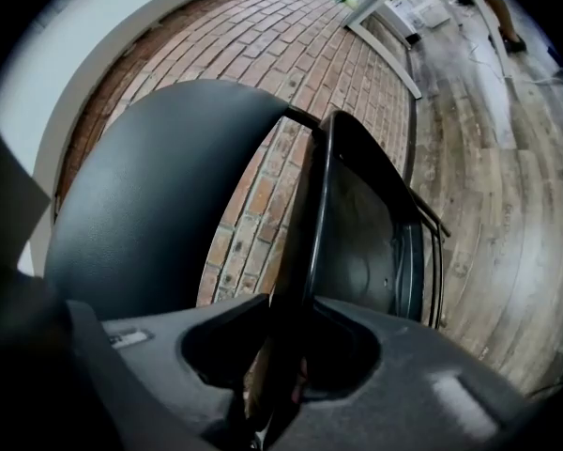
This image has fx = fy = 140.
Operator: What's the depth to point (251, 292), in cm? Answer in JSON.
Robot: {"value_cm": 43.3}
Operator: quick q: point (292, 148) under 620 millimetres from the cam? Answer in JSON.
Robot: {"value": true}
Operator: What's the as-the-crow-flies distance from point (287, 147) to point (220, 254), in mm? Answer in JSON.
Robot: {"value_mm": 369}
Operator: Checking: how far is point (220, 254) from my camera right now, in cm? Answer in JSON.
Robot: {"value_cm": 38.6}
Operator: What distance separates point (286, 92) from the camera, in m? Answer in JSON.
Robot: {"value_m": 0.365}
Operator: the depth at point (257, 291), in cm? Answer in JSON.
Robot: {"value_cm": 43.8}
